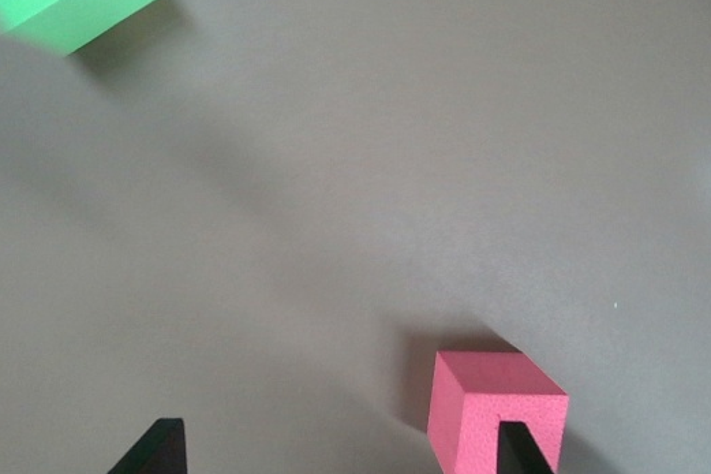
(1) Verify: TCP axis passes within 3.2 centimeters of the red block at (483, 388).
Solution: no
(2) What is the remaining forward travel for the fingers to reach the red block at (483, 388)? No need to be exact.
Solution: 12 centimeters
